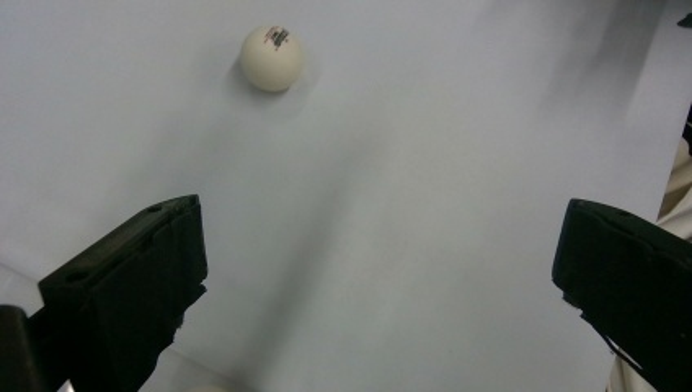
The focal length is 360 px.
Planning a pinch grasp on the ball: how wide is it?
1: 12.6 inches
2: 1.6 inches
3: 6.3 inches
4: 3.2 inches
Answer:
2
